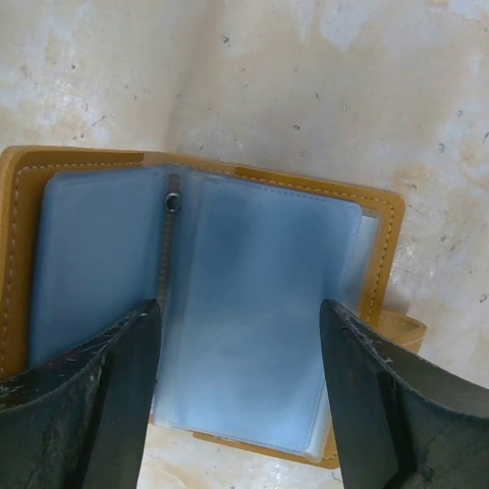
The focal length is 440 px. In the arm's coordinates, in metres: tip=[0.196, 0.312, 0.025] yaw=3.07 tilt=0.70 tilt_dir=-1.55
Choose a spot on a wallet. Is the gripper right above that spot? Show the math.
Wallet: at (237, 241)
Going straight down, the gripper lands at: (240, 308)
Gap right in the picture ≈ -0.001 m
Gap up in the picture ≈ 0.023 m
Picture right, in the arm's axes = (cos(yaw), sin(yaw)) = (cos(3.07), sin(3.07)) = (-0.997, 0.072)
Picture up, in the arm's axes = (-sin(yaw), cos(yaw)) = (-0.072, -0.997)
Move = gap right × picture right + gap up × picture up = -0.001 × (-0.997, 0.072) + 0.023 × (-0.072, -0.997) = (-0.001, -0.023) m
Goal = tip + move = (0.196, 0.312) + (-0.001, -0.023) = (0.195, 0.289) m
Length of the move = √((-0.001)² + (-0.023)²) = 0.023 m
Lined up (within 0.02 m)? 0.023 ≥ 0.02, so no
